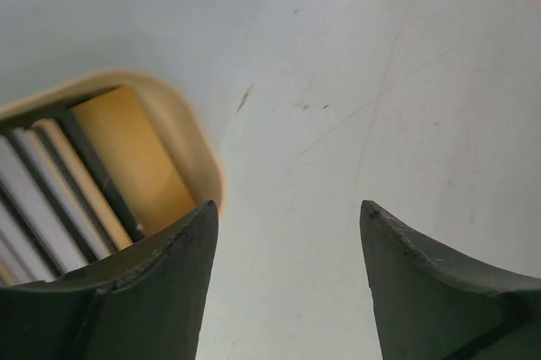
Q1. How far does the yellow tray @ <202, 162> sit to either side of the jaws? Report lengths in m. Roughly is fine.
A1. Left 0.06 m

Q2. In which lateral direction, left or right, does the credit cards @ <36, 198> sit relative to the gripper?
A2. Left

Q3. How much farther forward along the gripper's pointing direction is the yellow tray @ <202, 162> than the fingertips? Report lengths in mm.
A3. 65 mm

